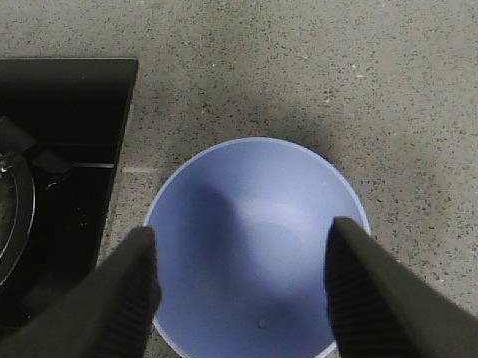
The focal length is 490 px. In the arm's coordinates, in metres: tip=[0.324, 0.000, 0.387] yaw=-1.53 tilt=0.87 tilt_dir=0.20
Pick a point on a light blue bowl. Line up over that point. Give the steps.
Light blue bowl: at (242, 216)
Going straight down, the gripper lands at: (310, 337)
Offset right in the image ~ -0.046 m
Offset up in the image ~ 0.091 m
Image right, in the arm's axes = (cos(yaw), sin(yaw)) = (cos(-1.53), sin(-1.53)) = (0.041, -0.999)
Image up, in the arm's axes = (-sin(yaw), cos(yaw)) = (0.999, 0.041)
Move = offset right * image right + offset up * image up = -0.046 * (0.041, -0.999) + 0.091 * (0.999, 0.041) = (0.089, 0.050) m
New position = tip + move = (0.324, 0.000) + (0.089, 0.050) = (0.413, 0.050) m
Distance to move = sqrt(0.089**2 + 0.050**2) = 0.102 m
Already lined up (within 0.02 m)? 0.102 >= 0.02, so no
